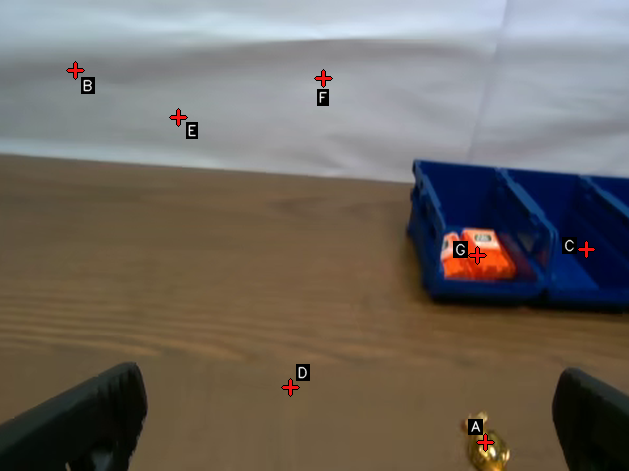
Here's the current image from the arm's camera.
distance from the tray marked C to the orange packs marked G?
14.9 cm
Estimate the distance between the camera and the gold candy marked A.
25.3 cm
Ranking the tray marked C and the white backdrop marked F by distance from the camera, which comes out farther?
The white backdrop
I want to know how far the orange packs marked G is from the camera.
38.9 cm
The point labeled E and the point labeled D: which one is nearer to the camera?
The point labeled D
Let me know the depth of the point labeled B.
54.9 cm
